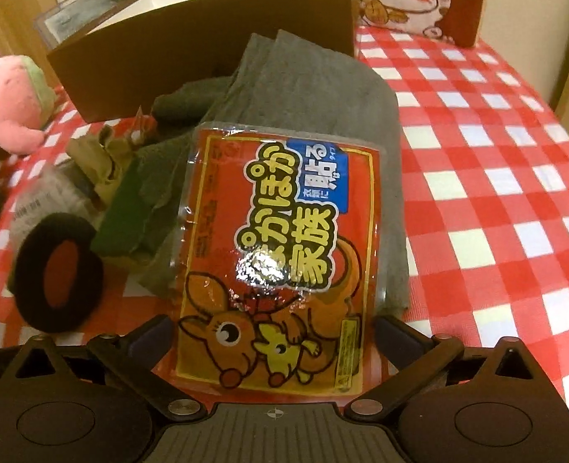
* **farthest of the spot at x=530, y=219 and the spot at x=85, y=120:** The spot at x=85, y=120.
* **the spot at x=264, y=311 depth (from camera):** 14.3 cm.
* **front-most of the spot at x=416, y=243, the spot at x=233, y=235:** The spot at x=233, y=235.
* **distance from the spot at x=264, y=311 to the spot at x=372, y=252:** 6.4 cm.
